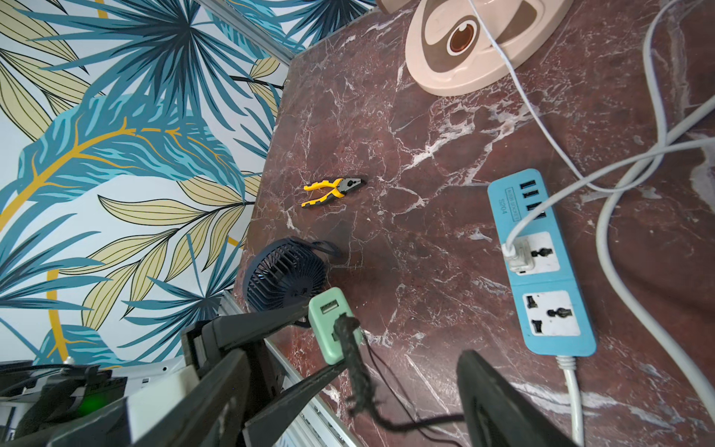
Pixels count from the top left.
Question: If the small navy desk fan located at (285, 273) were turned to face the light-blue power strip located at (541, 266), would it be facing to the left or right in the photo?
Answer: right

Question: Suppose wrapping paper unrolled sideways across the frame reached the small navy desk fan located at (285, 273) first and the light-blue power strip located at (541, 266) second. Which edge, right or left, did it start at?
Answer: left

